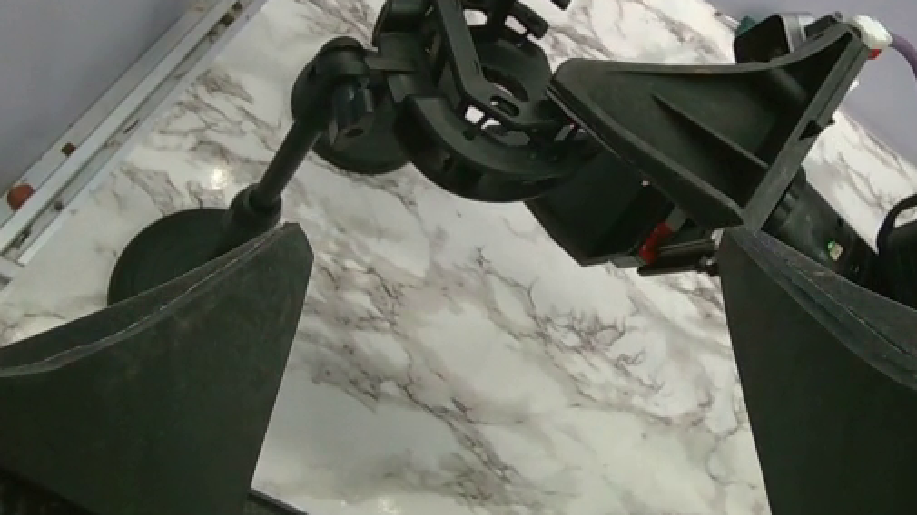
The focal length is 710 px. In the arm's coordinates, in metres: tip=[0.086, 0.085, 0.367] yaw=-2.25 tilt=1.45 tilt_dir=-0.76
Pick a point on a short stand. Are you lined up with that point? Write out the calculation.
Short stand: at (333, 97)
Going straight down, the gripper lands at: (228, 470)
Error right in the image ≈ -0.027 m (as if seen from straight overhead; perspective puts the point's pixel right of the landing spot)
Error up in the image ≈ 0.089 m
Image right, in the arm's axes = (cos(yaw), sin(yaw)) = (cos(-2.25), sin(-2.25)) = (-0.628, -0.778)
Image up, in the arm's axes = (-sin(yaw), cos(yaw)) = (0.778, -0.628)
Move = error right × image right + error up × image up = -0.027 × (-0.628, -0.778) + 0.089 × (0.778, -0.628) = (0.086, -0.035) m
New position = tip + move = (0.086, 0.085) + (0.086, -0.035) = (0.172, 0.050) m
Distance to move = √(0.086² + (-0.035)²) = 0.093 m
Lined up (within 0.02 m)? 0.093 ≥ 0.02, so no
